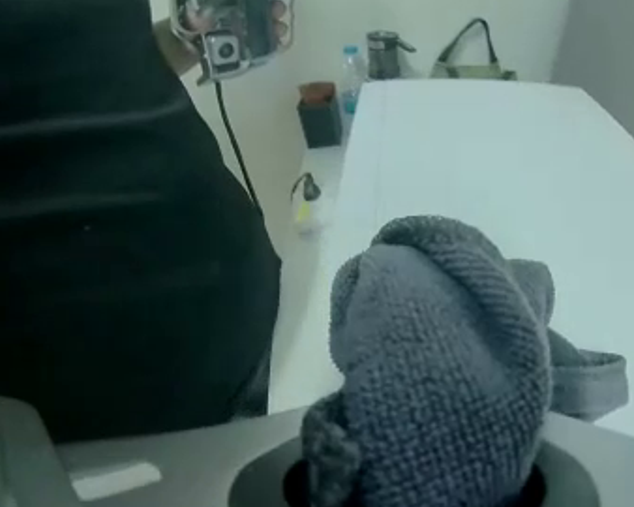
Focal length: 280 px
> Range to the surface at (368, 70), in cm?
60.2 centimetres.
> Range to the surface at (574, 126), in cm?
18.4 centimetres.
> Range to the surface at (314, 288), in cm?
47.9 centimetres.
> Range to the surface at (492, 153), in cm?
18.9 centimetres.
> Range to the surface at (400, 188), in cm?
18.8 centimetres.
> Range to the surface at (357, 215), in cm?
18.3 centimetres.
